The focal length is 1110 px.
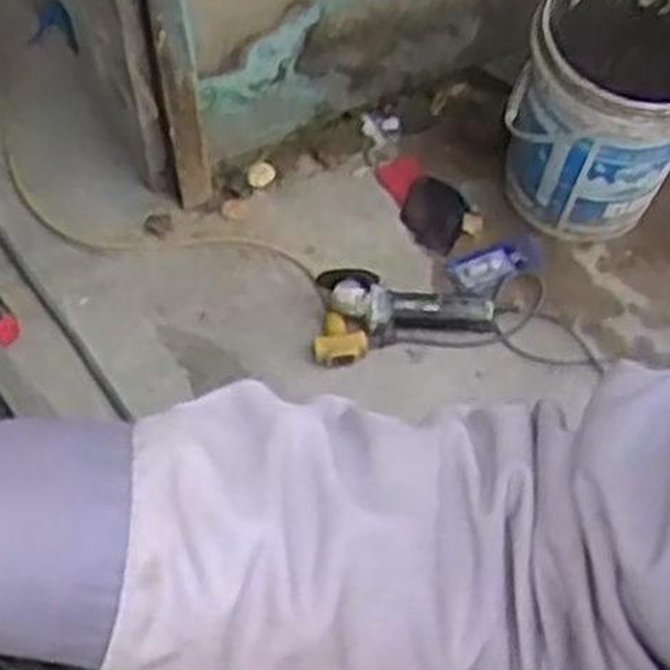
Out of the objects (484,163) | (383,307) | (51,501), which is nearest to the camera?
(51,501)

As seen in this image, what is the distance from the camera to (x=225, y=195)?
1.840 m

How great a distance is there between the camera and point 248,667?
13.86 inches

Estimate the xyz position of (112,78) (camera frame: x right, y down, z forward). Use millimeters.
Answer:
(-338, -388, 1717)

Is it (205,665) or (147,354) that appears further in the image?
(147,354)

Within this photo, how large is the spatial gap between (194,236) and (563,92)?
0.620 metres

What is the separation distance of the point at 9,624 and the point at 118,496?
0.161 feet

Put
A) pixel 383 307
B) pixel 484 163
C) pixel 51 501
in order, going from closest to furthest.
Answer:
pixel 51 501
pixel 383 307
pixel 484 163

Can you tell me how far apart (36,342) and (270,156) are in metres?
0.507

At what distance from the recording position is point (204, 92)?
1725 mm

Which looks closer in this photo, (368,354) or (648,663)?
(648,663)

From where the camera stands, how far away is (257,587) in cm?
33.9

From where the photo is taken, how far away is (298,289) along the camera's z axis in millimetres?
1758

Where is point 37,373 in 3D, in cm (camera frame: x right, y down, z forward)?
(-43.9, 5.8, 164.2)

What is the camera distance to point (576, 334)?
1707 mm

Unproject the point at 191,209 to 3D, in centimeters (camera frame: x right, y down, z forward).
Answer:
(-23.2, -20.1, 181.5)

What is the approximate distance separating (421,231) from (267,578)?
58.61 inches

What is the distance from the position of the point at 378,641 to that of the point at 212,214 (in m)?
1.522

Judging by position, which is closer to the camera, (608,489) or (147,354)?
(608,489)

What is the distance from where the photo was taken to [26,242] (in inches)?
70.44

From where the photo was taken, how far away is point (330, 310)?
1.695 m

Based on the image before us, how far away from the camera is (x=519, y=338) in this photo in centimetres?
172.0

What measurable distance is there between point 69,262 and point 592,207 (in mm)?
823
